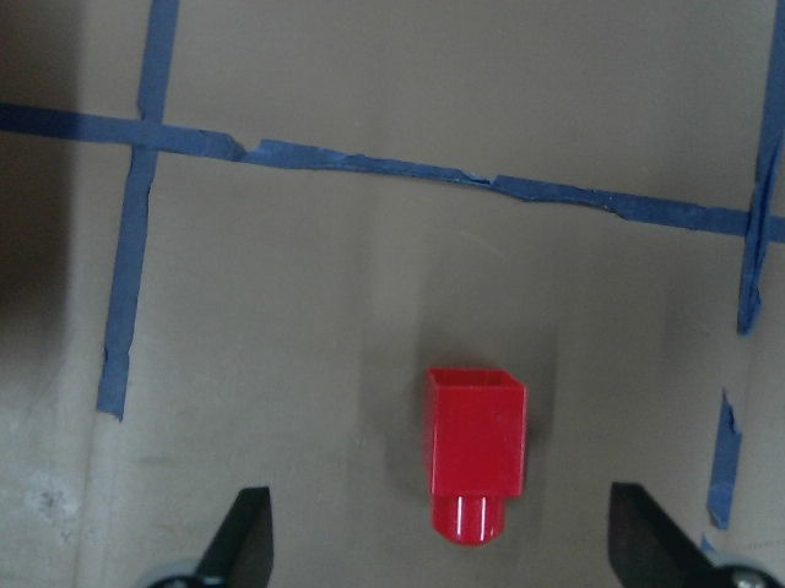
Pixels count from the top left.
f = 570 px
What up/down adjustment of the end effector, in its own frame, centers it on the red block at pixel x=475, y=407 (centimeters)? Tell me briefly.
Looks like 1.7 cm up.
Is the red block at pixel x=475, y=407 on the left or right of the gripper as seen in the photo? Answer in a sentence.
For the red block at pixel x=475, y=407, it's right.
How much approach distance remains between the fingertips and the red block at pixel x=475, y=407 (centimeters)? Tell me briefly.
Close to 2.9 cm.
